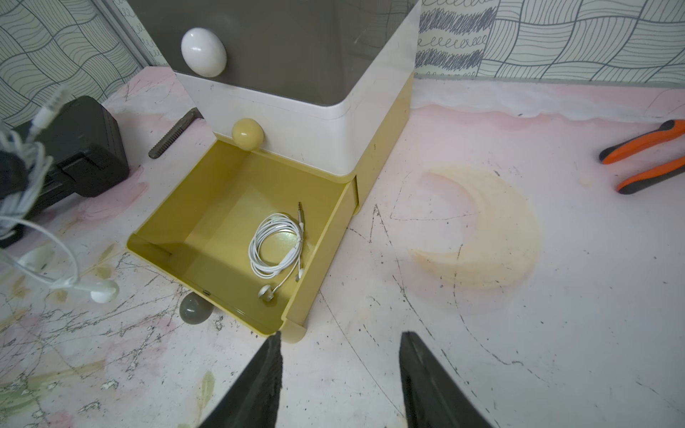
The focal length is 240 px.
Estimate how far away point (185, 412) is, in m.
0.213
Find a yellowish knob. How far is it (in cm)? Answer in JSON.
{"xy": [248, 132], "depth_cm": 22.2}
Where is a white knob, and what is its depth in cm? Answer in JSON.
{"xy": [203, 49], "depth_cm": 16.5}
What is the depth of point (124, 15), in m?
0.561
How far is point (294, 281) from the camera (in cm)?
25.9
